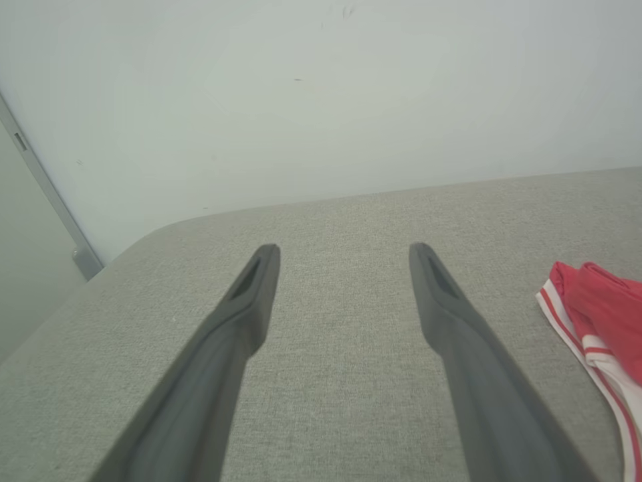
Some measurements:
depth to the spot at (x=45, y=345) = 36 cm
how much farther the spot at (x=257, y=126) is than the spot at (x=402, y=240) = 31 cm
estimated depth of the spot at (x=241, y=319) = 8 cm
